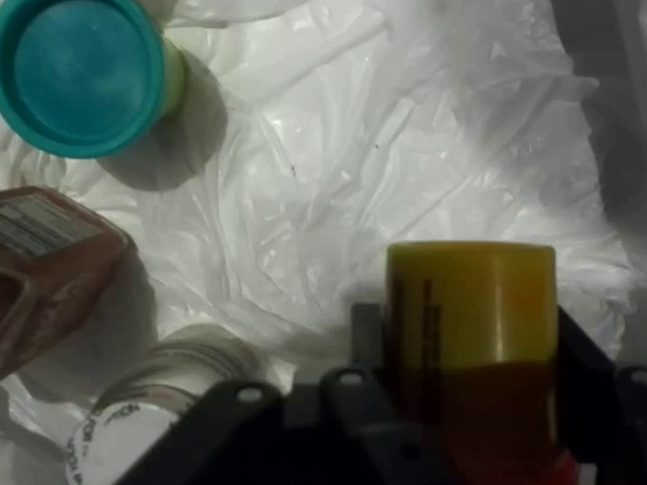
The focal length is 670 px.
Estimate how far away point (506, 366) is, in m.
0.143
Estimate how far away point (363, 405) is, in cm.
11.7
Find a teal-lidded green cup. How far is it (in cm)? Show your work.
Position in the image: (85, 67)
Endpoints: (8, 122), (142, 9)
Apparent size = √((142 - 8)² + (122 - 9)²) = 175 px
Actual size ≈ 5.1 cm
Distance = focal length · actual size / apparent size = 670 · 5.1 / 175 = 19.5 cm
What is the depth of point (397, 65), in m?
0.232
